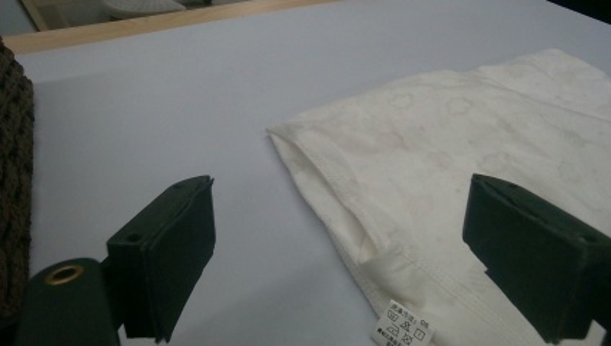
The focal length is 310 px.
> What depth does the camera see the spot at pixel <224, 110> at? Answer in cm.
~22.7 cm
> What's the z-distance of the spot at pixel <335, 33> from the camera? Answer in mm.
~320 mm
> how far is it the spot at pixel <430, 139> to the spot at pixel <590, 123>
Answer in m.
~0.125 m
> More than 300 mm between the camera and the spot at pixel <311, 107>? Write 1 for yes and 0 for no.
0
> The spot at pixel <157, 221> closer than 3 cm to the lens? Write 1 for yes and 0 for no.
0
